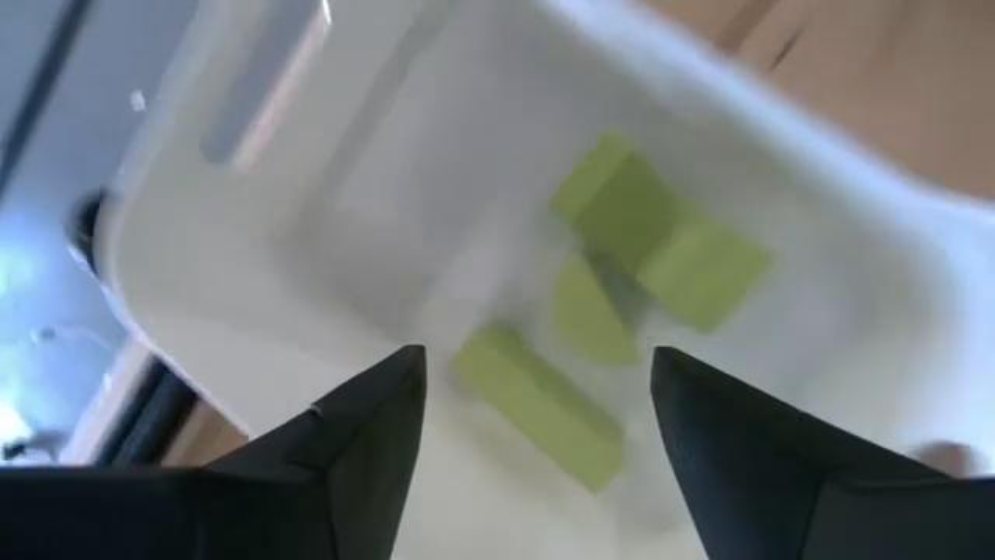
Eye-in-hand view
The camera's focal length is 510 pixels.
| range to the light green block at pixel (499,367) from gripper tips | 2 in |
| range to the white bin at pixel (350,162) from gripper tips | 5 in |
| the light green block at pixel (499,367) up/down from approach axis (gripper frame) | 1 in down |
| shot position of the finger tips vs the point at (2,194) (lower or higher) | lower |
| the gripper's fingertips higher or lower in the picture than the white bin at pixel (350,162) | lower |
